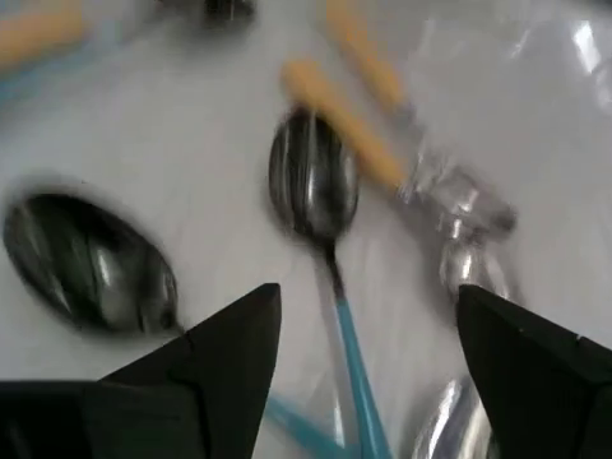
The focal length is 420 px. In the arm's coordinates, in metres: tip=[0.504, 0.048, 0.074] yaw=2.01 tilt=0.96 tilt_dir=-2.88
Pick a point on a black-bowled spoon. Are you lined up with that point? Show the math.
Black-bowled spoon: pixel (316, 191)
Where the gripper would land, going straight down: (315, 369)
Error right in the picture ≈ -0.007 m
Error up in the picture ≈ 0.067 m
Picture right, in the arm's axes = (cos(yaw), sin(yaw)) = (cos(2.01), sin(2.01)) = (-0.425, 0.905)
Picture up, in the arm's axes = (-sin(yaw), cos(yaw)) = (-0.905, -0.425)
Move = error right · picture right + error up · picture up = -0.007 · (-0.425, 0.905) + 0.067 · (-0.905, -0.425) = (-0.058, -0.035) m
Target = tip + move = (0.504, 0.048) + (-0.058, -0.035) = (0.446, 0.013) m
Distance to move = √((-0.058)² + (-0.035)²) = 0.068 m
Lined up (within 0.02 m)? 0.068 ≥ 0.02, so no
